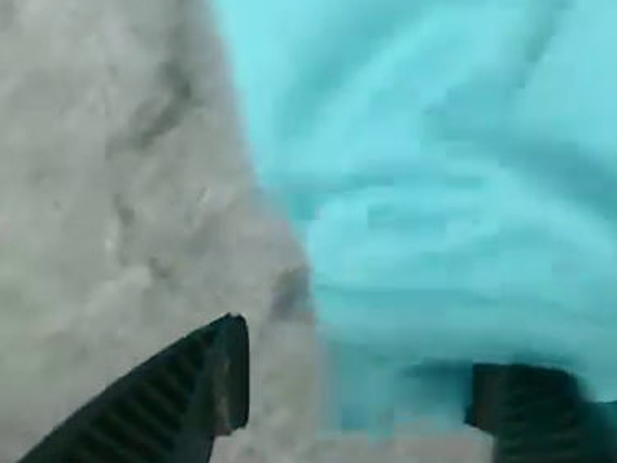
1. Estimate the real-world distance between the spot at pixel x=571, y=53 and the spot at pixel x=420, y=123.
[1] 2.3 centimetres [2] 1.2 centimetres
1
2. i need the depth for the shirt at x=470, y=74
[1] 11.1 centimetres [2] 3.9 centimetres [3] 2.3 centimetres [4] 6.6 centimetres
1
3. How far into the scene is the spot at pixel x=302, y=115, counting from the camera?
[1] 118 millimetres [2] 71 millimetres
1
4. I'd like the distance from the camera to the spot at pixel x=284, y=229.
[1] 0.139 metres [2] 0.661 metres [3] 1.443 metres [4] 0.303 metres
1
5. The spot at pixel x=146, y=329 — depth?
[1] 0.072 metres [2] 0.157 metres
2
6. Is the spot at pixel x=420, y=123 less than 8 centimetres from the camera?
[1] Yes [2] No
2
